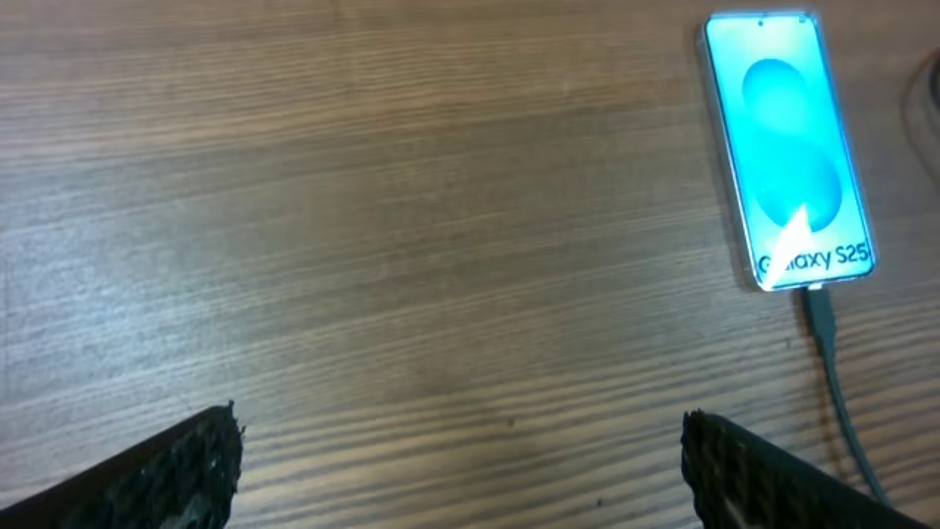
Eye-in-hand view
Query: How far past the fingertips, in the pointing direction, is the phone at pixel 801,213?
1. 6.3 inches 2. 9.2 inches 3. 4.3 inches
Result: 1
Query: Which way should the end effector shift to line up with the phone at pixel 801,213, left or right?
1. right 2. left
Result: 1
